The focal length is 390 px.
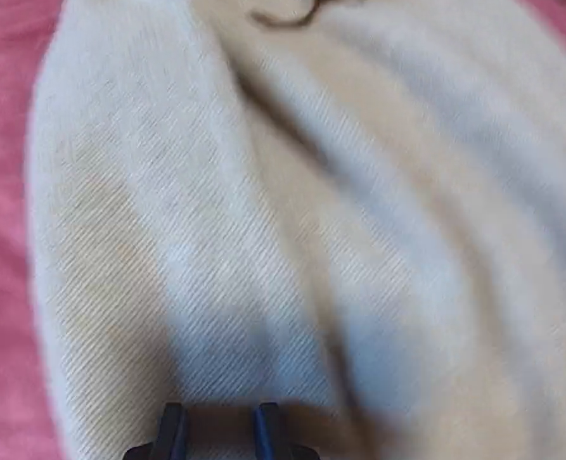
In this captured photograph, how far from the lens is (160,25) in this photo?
0.146m

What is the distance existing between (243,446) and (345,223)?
79 mm

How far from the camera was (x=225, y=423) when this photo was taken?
0.100 metres

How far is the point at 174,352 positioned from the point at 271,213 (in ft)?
0.164

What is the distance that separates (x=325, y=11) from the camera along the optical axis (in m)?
0.202

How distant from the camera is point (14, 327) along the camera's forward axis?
12.5 cm

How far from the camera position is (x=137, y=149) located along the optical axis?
123mm

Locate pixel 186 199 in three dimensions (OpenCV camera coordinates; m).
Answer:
(-0.029, -0.010, 0.117)

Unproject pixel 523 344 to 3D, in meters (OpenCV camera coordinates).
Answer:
(0.101, 0.040, 0.134)

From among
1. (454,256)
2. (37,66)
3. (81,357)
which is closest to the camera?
(81,357)

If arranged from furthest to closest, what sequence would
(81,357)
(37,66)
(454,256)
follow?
(37,66) → (454,256) → (81,357)

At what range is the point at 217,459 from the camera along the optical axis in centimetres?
9.6

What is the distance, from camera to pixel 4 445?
0.346ft

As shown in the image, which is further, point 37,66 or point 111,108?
point 37,66

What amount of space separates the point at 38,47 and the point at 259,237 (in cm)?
19.9

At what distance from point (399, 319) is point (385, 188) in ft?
0.152

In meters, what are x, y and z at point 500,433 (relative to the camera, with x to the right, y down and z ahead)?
(0.088, 0.072, 0.120)

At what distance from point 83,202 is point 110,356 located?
0.051 metres

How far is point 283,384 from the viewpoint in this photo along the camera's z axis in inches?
4.19

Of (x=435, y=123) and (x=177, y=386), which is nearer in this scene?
(x=177, y=386)

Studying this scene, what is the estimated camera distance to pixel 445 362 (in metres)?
0.120

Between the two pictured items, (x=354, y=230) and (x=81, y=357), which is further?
(x=354, y=230)

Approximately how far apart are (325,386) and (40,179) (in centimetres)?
11.8
